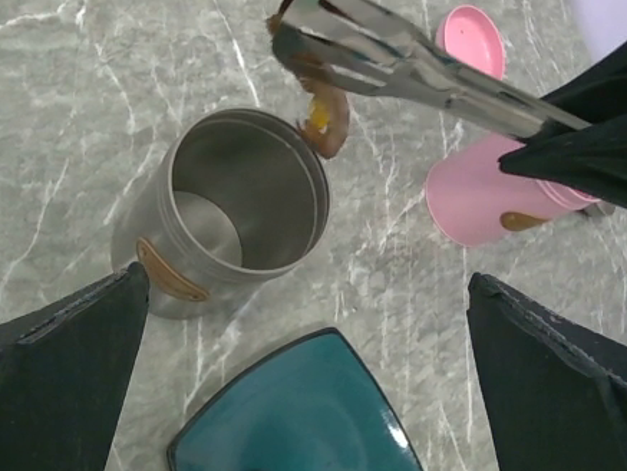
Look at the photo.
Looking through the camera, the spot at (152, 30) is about 50 centimetres away.
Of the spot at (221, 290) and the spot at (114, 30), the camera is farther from the spot at (114, 30).
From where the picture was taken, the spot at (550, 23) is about 86 centimetres away.
